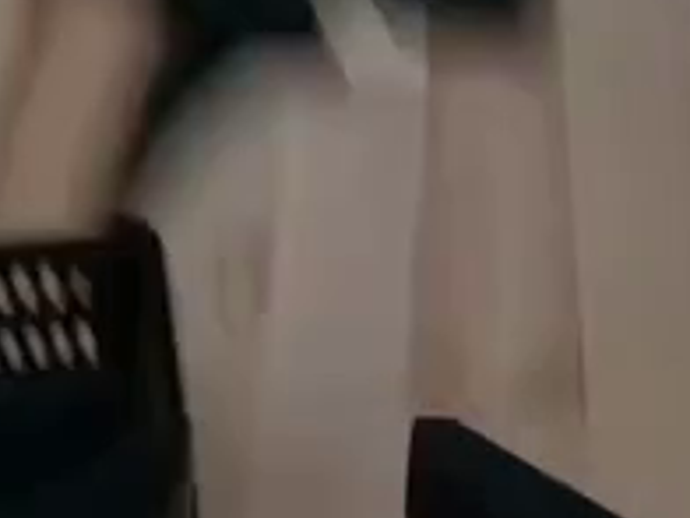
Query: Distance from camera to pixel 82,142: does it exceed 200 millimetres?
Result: yes
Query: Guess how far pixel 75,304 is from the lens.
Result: 29.6 centimetres
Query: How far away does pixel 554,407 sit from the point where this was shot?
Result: 33.3 centimetres
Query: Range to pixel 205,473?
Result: 30.9 centimetres
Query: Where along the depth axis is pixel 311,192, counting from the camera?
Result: 36.3 centimetres
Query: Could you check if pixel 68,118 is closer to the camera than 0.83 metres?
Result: yes
